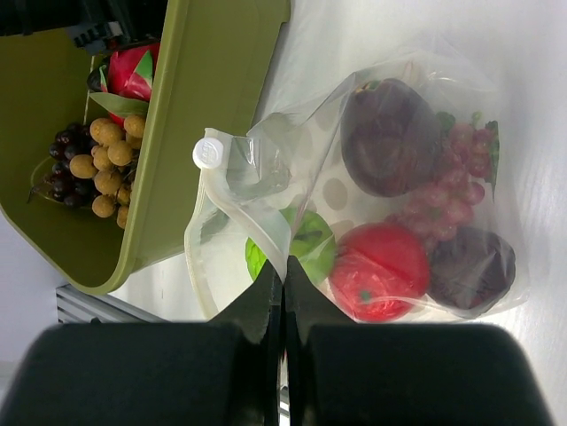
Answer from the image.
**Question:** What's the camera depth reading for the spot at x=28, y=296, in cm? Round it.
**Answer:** 69 cm

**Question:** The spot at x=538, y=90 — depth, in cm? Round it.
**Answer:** 27 cm

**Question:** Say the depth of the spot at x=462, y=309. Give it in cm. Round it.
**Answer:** 27 cm

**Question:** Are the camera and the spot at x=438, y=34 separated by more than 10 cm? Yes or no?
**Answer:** yes

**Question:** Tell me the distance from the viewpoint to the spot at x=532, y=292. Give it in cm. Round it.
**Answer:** 29 cm

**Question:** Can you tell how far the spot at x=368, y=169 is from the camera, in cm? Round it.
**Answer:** 28 cm

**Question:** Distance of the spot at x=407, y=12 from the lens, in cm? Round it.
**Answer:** 31 cm

